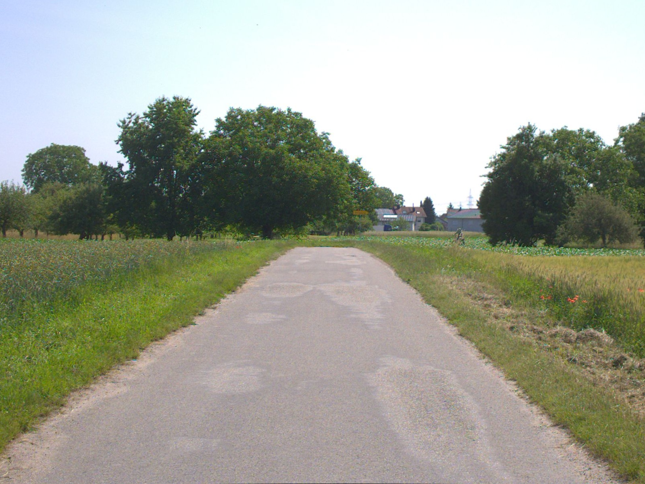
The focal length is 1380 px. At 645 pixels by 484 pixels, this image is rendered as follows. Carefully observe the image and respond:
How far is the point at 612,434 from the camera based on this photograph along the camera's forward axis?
947 centimetres

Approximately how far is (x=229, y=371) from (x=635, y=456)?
591 centimetres

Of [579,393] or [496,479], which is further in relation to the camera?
[579,393]

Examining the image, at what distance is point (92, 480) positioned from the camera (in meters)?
8.26

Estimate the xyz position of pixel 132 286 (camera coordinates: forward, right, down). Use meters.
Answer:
(24.15, -3.32, 0.77)

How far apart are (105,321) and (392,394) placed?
721 cm

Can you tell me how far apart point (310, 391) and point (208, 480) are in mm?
3925

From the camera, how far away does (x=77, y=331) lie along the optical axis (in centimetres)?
1595

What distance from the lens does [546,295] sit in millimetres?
22068

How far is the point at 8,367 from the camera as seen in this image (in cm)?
1271

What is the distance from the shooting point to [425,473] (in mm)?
8438

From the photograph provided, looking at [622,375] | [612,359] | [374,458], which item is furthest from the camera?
[612,359]

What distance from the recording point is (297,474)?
8.32 m

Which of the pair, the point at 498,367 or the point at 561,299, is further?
the point at 561,299

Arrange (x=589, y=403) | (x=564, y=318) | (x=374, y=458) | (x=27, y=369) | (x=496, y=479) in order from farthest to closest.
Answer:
(x=564, y=318)
(x=27, y=369)
(x=589, y=403)
(x=374, y=458)
(x=496, y=479)

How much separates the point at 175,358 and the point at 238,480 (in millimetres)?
7197

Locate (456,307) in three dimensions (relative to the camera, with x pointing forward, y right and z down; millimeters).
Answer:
(22179, 2148, 1054)

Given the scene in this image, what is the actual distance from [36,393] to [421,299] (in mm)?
15048

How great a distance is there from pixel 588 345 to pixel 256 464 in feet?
26.0

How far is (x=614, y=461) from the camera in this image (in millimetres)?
8689

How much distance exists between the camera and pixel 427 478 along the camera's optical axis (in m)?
8.29

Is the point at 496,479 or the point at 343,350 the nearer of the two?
the point at 496,479

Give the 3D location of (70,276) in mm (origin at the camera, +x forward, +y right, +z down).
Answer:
(20697, -3769, 508)
